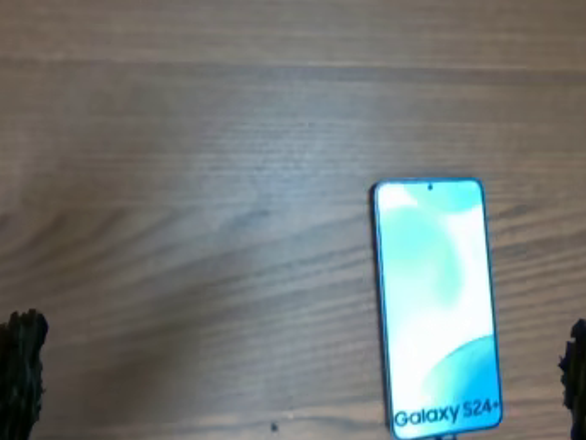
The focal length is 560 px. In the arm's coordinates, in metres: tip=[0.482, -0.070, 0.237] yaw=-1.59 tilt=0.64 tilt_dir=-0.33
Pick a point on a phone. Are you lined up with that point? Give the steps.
Phone: at (442, 377)
Where the gripper would land if lowered vertically: (214, 274)
Error right in the image ≈ 0.140 m
Error up in the image ≈ -0.062 m
Image right, in the arm's axes = (cos(yaw), sin(yaw)) = (cos(-1.59), sin(-1.59)) = (-0.019, -1.000)
Image up, in the arm's axes = (-sin(yaw), cos(yaw)) = (1.000, -0.019)
Move = error right × image right + error up × image up = 0.140 × (-0.019, -1.000) + (-0.062) × (1.000, -0.019) = (-0.065, -0.139) m
Goal = tip + move = (0.482, -0.070) + (-0.065, -0.139) = (0.417, -0.209) m
Length of the move = √((-0.065)² + (-0.139)²) = 0.153 m
Lined up (within 0.02 m)? 0.153 ≥ 0.02, so no
